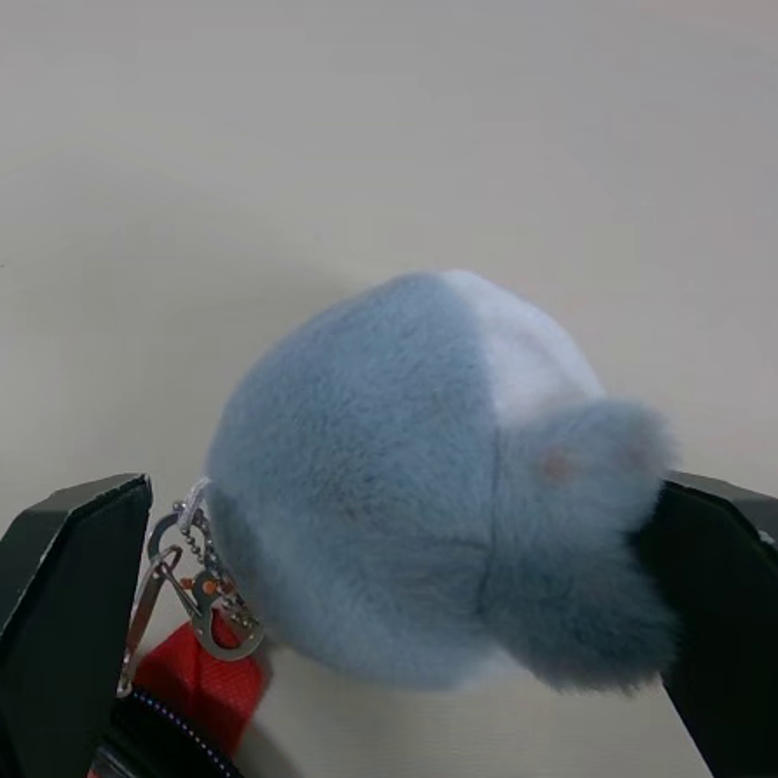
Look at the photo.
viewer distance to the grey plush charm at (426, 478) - 9 cm
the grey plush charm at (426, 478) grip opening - 6 cm
